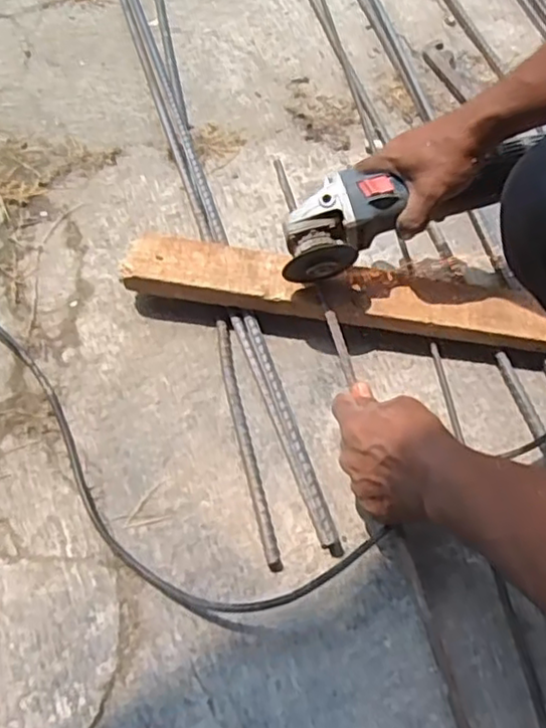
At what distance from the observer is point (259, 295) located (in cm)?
64.0

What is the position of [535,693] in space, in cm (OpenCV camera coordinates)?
(20.5, 24.9, 56.6)

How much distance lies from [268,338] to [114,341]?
0.506ft

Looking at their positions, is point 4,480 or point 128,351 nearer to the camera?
point 4,480

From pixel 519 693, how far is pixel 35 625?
0.378 m

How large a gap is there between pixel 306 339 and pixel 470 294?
0.569ft

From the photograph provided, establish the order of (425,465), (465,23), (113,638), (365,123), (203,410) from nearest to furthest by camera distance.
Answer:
1. (425,465)
2. (113,638)
3. (203,410)
4. (365,123)
5. (465,23)

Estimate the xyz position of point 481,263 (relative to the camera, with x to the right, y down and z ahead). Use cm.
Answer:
(24.4, -12.1, 76.1)

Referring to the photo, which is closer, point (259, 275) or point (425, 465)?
point (425, 465)

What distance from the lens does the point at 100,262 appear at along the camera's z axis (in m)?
0.701

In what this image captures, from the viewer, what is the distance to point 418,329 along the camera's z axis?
0.658 m

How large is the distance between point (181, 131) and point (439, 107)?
0.358 meters

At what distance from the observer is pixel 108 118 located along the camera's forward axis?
2.615 feet

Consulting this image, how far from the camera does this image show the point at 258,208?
750mm

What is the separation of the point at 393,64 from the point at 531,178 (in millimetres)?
633

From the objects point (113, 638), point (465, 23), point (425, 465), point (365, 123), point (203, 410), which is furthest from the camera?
point (465, 23)

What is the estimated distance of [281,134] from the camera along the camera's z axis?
80.7 cm

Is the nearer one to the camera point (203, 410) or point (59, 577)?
point (59, 577)

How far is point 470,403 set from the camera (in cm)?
67.0

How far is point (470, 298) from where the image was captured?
2.188 ft

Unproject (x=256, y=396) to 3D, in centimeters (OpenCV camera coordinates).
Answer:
(-1.5, 2.7, 64.7)

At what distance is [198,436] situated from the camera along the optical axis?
2.056 feet
